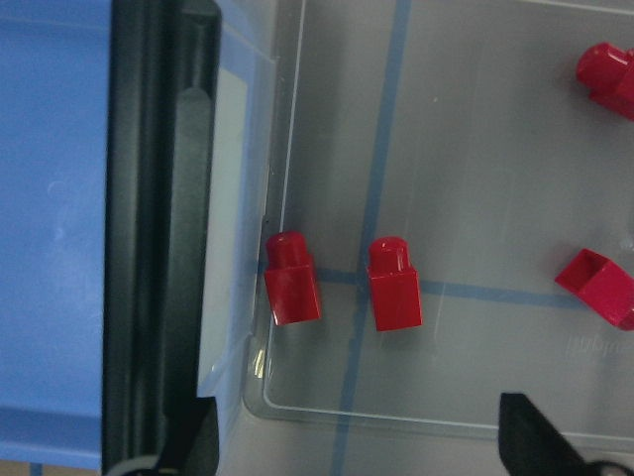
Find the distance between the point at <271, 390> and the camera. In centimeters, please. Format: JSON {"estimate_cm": 35}
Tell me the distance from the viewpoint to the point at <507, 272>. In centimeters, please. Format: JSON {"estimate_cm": 33}
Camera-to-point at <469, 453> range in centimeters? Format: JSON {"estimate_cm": 36}
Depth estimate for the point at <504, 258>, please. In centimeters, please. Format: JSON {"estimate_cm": 33}
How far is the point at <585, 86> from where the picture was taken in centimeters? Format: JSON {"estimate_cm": 31}
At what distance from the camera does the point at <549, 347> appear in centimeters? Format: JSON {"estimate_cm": 35}
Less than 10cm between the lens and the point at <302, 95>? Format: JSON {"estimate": false}
